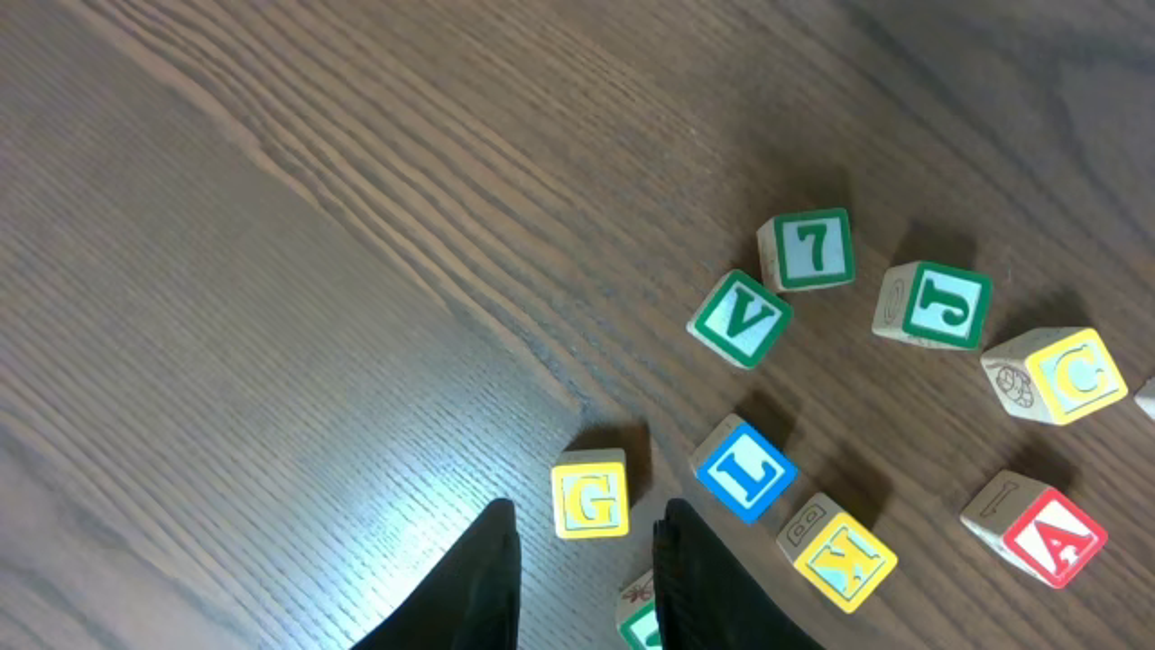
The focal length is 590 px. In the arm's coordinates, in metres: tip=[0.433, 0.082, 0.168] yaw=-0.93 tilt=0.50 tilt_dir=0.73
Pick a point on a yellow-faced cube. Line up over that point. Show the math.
Yellow-faced cube: pixel (587, 475)
Where the gripper would land: (598, 416)
Gap right in the picture ≈ -0.003 m
Gap up in the picture ≈ -0.021 m
Picture right, in the arm's axes = (cos(yaw), sin(yaw)) = (cos(-0.93), sin(-0.93)) = (0.598, -0.802)
Picture up, in the arm's axes = (-sin(yaw), cos(yaw)) = (0.802, 0.598)
Move = gap right × picture right + gap up × picture up = -0.003 × (0.598, -0.802) + (-0.021) × (0.802, 0.598) = (-0.019, -0.010) m
Target = tip + move = (0.433, 0.082) + (-0.019, -0.010) = (0.414, 0.072) m
Length of the move = √((-0.019)² + (-0.010)²) = 0.021 m
Lined up to begin with (within 0.02 m)? 0.021 ≥ 0.02, so no
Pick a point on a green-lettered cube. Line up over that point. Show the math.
Green-lettered cube: pixel (740, 322)
Where the gripper would land: (598, 416)
Gap right in the picture ≈ 0.058 m
Gap up in the picture ≈ 0.041 m
Picture right, in the arm's axes = (cos(yaw), sin(yaw)) = (cos(-0.93), sin(-0.93)) = (0.598, -0.802)
Picture up, in the arm's axes = (-sin(yaw), cos(yaw)) = (0.802, 0.598)
Move = gap right × picture right + gap up × picture up = 0.058 × (0.598, -0.802) + 0.041 × (0.802, 0.598) = (0.068, -0.022) m
Target = tip + move = (0.433, 0.082) + (0.068, -0.022) = (0.501, 0.060) m
Length of the move = √(0.068² + (-0.022)²) = 0.071 m
Lined up to begin with (within 0.02 m)? 0.071 ≥ 0.02, so no
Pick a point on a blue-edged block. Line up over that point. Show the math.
Blue-edged block: pixel (744, 470)
Where the gripper would land: (598, 416)
Gap right in the picture ≈ 0.059 m
Gap up in the picture ≈ -0.018 m
Picture right, in the arm's axes = (cos(yaw), sin(yaw)) = (cos(-0.93), sin(-0.93)) = (0.598, -0.802)
Picture up, in the arm's axes = (-sin(yaw), cos(yaw)) = (0.802, 0.598)
Move = gap right × picture right + gap up × picture up = 0.059 × (0.598, -0.802) + (-0.018) × (0.802, 0.598) = (0.021, -0.058) m
Target = tip + move = (0.433, 0.082) + (0.021, -0.058) = (0.454, 0.024) m
Length of the move = √(0.021² + (-0.058)²) = 0.062 m
Lined up to begin with (within 0.02 m)? 0.062 ≥ 0.02, so no
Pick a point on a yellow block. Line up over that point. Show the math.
Yellow block: pixel (849, 560)
Where the gripper would land: (598, 416)
Gap right in the picture ≈ 0.101 m
Gap up in the picture ≈ -0.053 m
Picture right, in the arm's axes = (cos(yaw), sin(yaw)) = (cos(-0.93), sin(-0.93)) = (0.598, -0.802)
Picture up, in the arm's axes = (-sin(yaw), cos(yaw)) = (0.802, 0.598)
Move = gap right × picture right + gap up × picture up = 0.101 × (0.598, -0.802) + (-0.053) × (0.802, 0.598) = (0.018, -0.113) m
Target = tip + move = (0.433, 0.082) + (0.018, -0.113) = (0.451, -0.031) m
Length of the move = √(0.018² + (-0.113)²) = 0.114 m
Lined up to begin with (within 0.02 m)? 0.114 ≥ 0.02, so no
